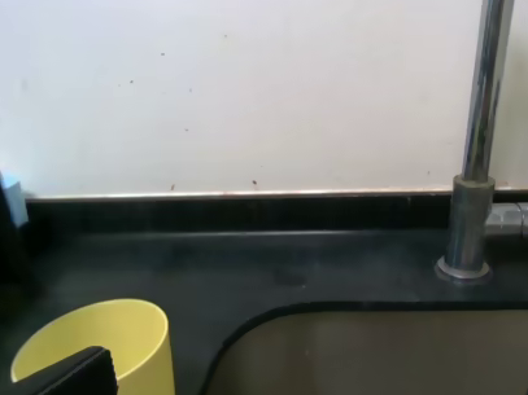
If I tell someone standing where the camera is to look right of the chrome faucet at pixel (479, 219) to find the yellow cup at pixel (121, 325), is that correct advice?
no

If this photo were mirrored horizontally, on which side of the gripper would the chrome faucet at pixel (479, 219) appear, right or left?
left

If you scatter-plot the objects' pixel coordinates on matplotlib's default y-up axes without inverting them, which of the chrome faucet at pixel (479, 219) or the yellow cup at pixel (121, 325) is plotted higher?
the yellow cup

